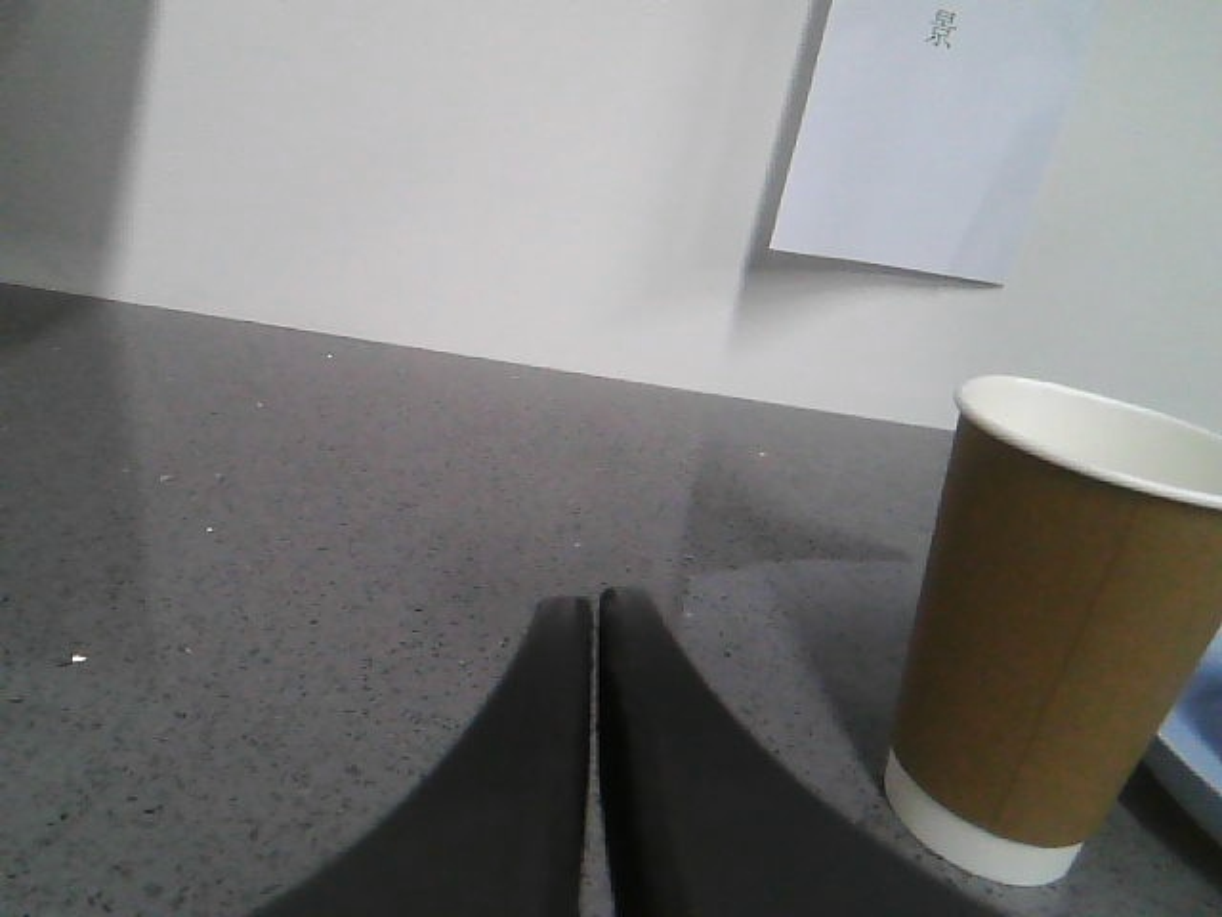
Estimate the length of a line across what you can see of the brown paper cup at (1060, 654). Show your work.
True size: about 14.3 cm
Edges: (1016, 882), (1111, 400)
Size in pixels = sqrt((1111 - 1016)^2 + (882 - 400)^2) = 491 px
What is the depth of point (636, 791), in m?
0.078
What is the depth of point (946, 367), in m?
0.699
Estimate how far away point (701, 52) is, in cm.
61.2
